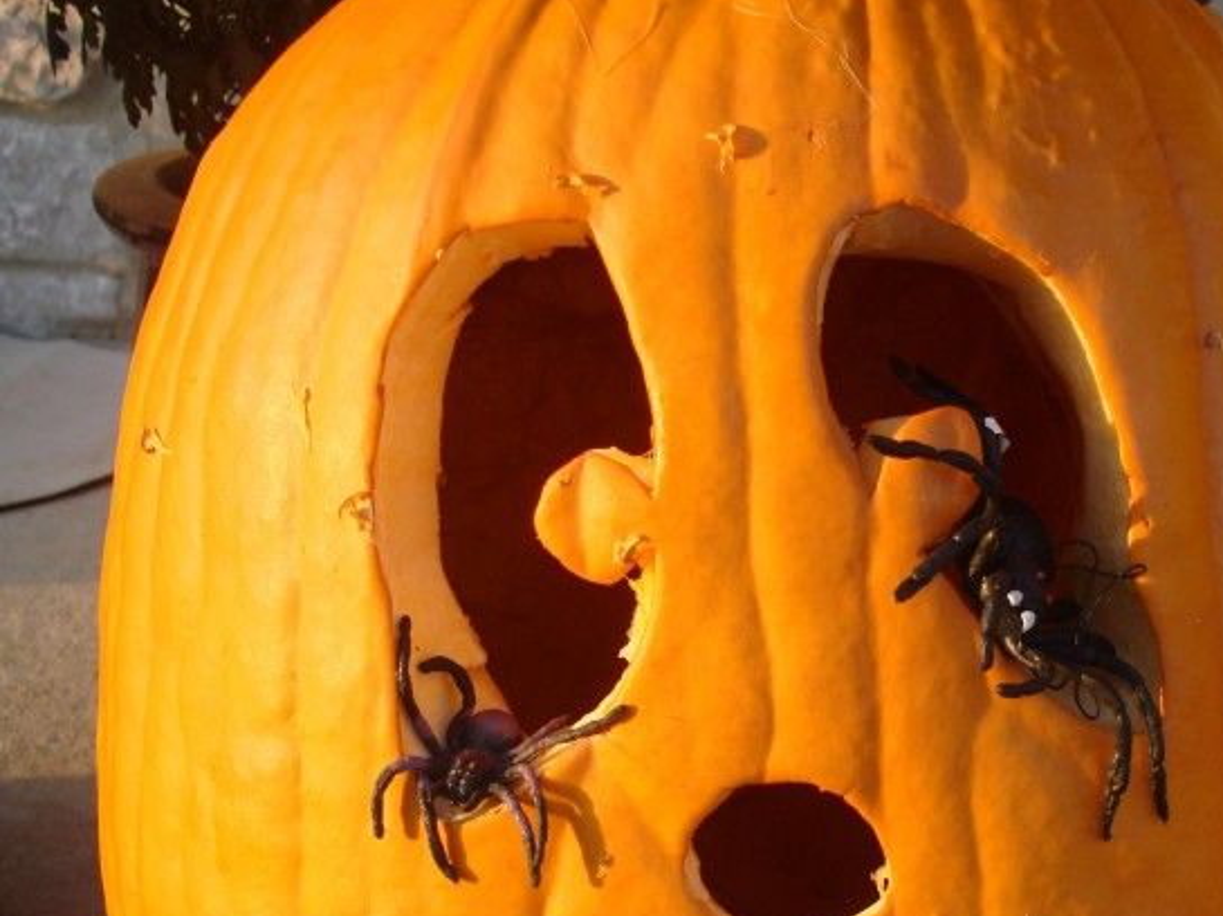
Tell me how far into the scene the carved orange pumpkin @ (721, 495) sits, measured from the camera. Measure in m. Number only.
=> 0.768
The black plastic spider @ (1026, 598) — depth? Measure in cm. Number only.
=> 76.0
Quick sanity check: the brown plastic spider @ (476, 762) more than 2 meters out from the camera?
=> No
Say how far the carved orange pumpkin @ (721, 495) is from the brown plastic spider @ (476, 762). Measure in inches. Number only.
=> 3.6
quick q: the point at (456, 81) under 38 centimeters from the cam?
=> No
